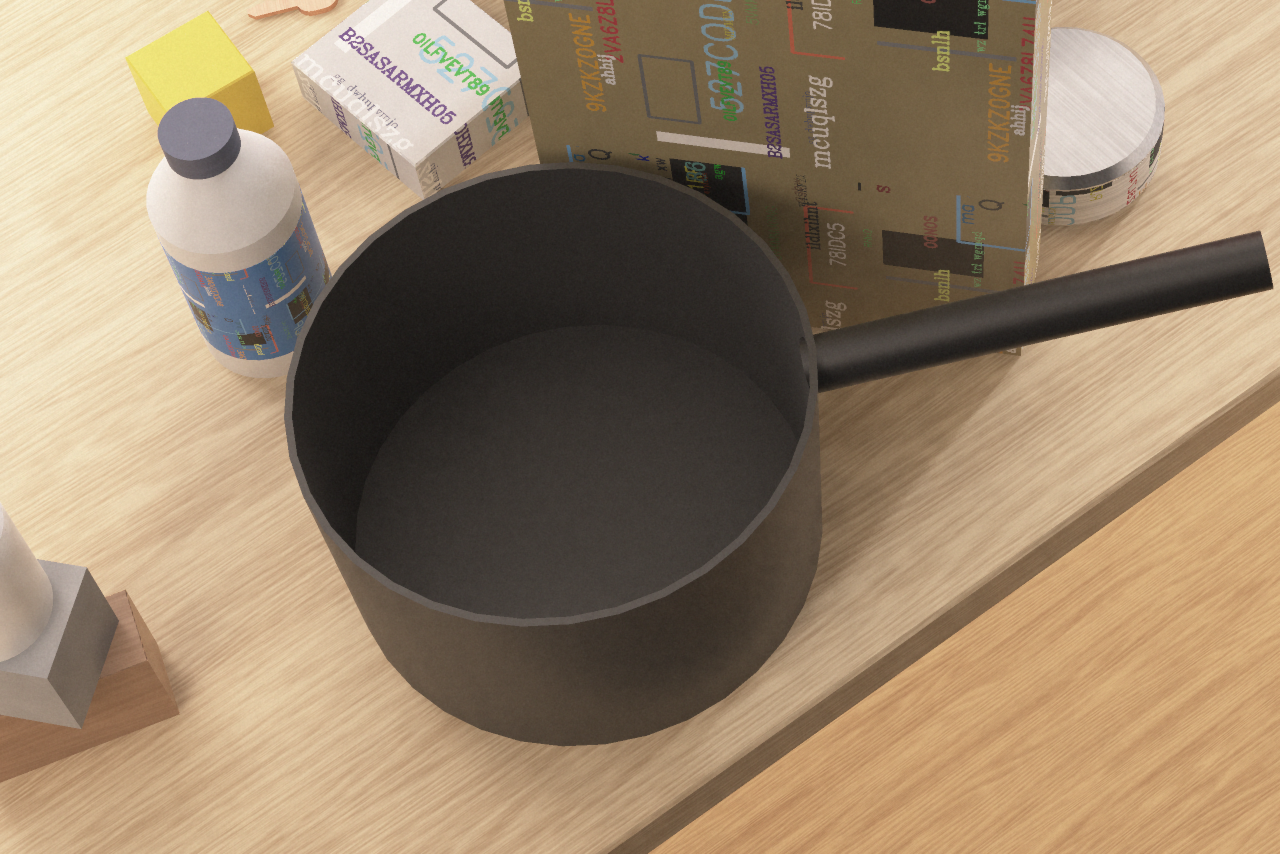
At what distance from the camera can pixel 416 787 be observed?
107.4 cm

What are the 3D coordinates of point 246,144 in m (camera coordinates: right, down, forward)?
(-0.155, -0.112, 1.088)

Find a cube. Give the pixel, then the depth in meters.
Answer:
(199,73), 1.205 meters

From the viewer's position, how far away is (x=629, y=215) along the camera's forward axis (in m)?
1.092

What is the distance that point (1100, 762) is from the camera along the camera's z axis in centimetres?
185.5

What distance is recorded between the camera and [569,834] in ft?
3.471

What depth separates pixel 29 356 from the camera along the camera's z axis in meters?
1.191

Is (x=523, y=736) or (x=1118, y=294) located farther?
(x=523, y=736)

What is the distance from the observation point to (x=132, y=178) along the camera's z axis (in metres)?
1.233

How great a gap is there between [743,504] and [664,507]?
0.105ft

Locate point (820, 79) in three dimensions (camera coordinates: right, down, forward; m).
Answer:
(0.066, -0.127, 1.006)

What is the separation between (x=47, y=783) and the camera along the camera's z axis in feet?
3.577

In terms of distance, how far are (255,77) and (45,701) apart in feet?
1.042

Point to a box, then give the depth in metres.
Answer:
(417, 85), 1.208 metres

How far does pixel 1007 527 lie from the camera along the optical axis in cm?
110.5

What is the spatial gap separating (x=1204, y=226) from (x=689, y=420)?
23.5cm

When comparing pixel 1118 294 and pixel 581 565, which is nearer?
pixel 1118 294

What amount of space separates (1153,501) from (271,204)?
3.301 feet

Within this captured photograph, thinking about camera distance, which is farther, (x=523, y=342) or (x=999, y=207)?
(x=523, y=342)
